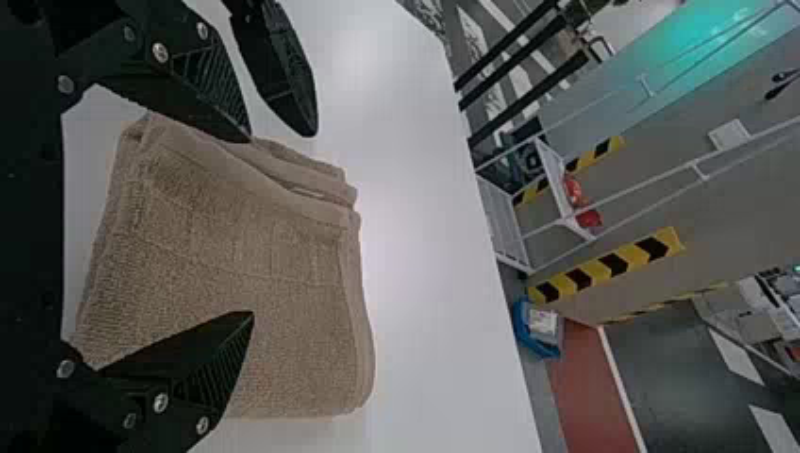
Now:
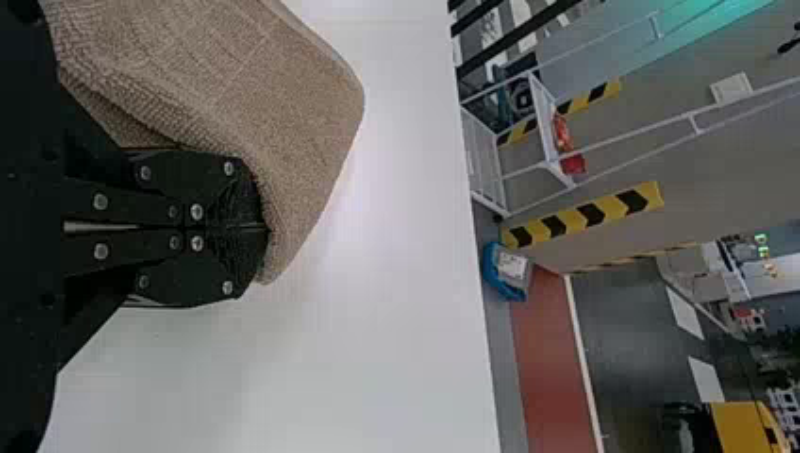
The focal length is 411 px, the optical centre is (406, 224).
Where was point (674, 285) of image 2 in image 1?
[718, 327]
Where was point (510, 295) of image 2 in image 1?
[545, 353]
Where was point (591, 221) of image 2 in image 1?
[615, 271]
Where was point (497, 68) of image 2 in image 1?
[504, 134]
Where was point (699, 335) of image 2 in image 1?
[756, 379]
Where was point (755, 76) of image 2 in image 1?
[749, 121]
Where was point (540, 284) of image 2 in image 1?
[573, 337]
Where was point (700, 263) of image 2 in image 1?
[741, 301]
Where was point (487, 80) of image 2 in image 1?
[496, 146]
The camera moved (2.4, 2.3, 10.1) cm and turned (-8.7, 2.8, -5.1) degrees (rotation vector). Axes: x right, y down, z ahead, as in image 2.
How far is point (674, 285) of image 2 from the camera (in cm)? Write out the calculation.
Same point in image 1: (718, 327)
Lens distortion: small
Without the rotation = (718, 327) rotated by (8.7, -2.8, 5.1) degrees = (672, 285)
Shift in x = 672 − 674 = -2 px, too small to triangulate
Depth by eye ≈ 621.9 cm
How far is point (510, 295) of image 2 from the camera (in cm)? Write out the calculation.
Same point in image 1: (545, 353)
Lens distortion: small
Without the rotation = (545, 353) rotated by (8.7, -2.8, 5.1) degrees = (510, 296)
Shift in y = 296 − 295 = 1 px, too small to triangulate
Depth by eye ≈ 207.0 cm
